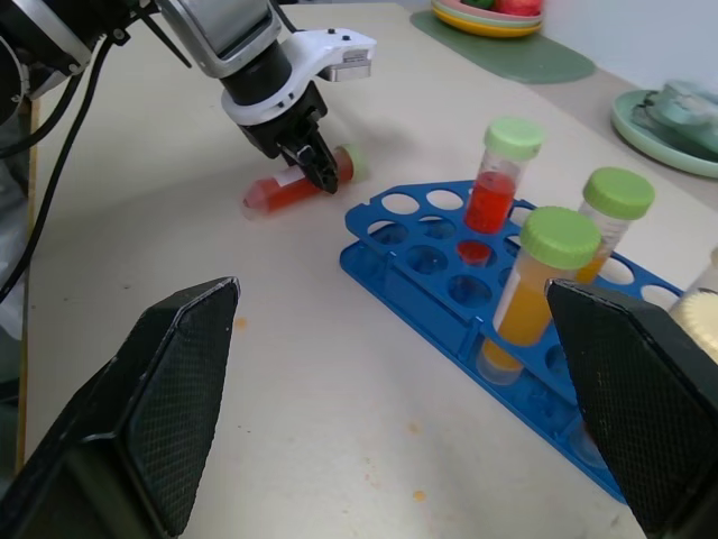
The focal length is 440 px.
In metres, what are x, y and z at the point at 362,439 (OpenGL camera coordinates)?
(0.004, -0.098, -0.253)

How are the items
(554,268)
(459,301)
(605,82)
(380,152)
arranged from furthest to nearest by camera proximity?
(605,82) > (380,152) > (459,301) > (554,268)

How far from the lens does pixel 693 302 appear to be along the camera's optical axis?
189mm

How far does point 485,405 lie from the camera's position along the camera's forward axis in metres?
0.275

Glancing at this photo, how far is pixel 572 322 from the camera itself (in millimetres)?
90

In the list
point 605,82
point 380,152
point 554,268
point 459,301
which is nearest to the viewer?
point 554,268

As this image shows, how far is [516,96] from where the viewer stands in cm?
59.9

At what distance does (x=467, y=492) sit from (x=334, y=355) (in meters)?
0.111

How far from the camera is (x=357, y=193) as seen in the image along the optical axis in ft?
1.334

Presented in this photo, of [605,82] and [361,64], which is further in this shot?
[605,82]

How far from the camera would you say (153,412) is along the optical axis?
0.198ft

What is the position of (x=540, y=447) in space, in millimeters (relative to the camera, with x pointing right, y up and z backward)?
(108, -105, -258)

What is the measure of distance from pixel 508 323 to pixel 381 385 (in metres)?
0.086

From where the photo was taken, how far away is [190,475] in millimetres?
71

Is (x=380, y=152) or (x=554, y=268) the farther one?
(x=380, y=152)

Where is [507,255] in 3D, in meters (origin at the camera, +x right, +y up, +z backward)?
(0.106, 0.009, -0.308)

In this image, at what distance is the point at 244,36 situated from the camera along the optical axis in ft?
0.888

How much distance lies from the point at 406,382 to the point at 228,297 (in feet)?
0.690

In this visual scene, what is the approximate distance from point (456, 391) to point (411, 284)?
7.4 centimetres

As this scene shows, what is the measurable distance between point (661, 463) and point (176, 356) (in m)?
0.074

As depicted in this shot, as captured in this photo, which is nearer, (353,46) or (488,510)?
(488,510)

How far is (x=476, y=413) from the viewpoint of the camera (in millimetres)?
270

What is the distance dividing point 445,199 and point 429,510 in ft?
0.796
